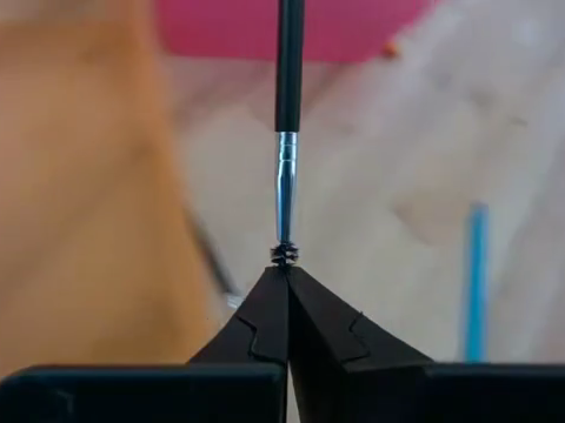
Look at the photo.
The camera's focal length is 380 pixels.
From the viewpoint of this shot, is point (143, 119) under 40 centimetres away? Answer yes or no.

Yes.

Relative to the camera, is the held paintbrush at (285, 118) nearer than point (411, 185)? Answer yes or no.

Yes.

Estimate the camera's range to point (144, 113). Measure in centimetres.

23.7 centimetres.

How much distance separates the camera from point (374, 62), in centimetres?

31.2 centimetres.

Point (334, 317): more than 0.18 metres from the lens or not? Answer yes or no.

No.

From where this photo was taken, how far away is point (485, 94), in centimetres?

34.1 centimetres.

